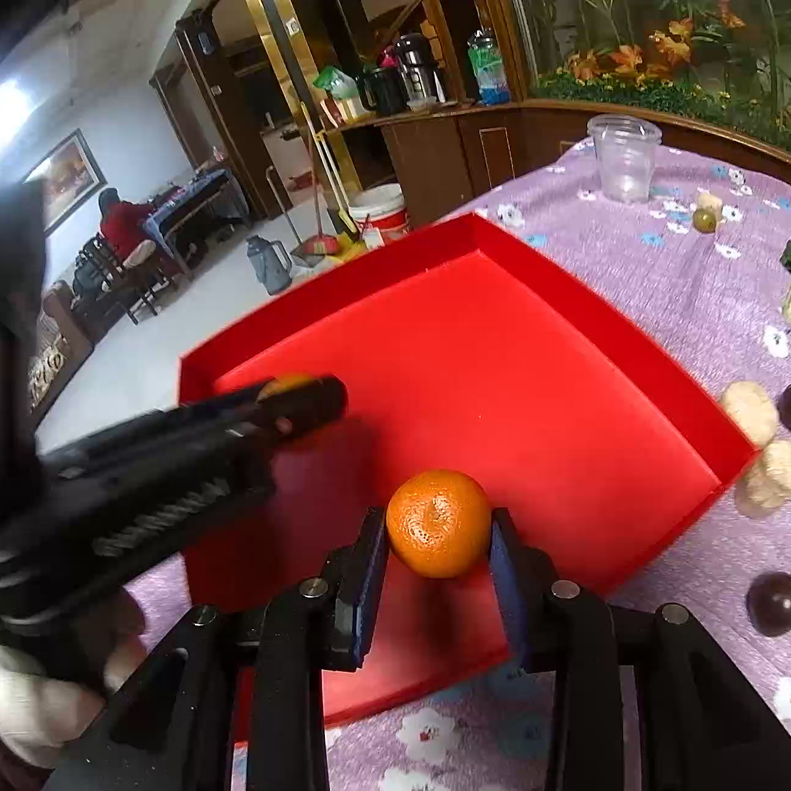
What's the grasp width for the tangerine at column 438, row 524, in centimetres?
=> Around 3.2 cm.
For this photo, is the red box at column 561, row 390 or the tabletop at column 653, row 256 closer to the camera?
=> The red box.
